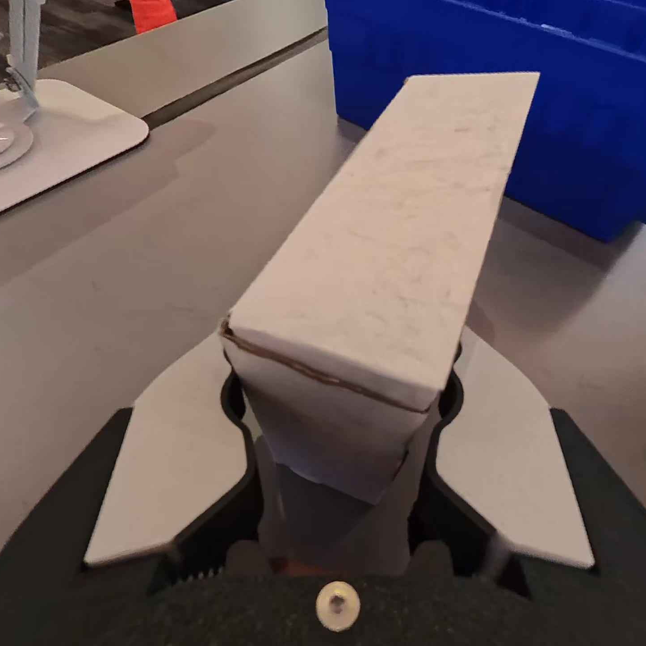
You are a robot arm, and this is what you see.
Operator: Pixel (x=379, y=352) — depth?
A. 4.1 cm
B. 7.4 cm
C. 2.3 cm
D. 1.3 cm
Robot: B
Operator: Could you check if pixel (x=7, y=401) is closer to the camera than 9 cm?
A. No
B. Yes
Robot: A
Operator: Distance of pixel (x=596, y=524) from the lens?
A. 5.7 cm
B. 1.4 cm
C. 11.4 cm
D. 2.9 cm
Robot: A
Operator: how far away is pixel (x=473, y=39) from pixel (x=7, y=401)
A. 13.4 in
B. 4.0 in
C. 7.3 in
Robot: A
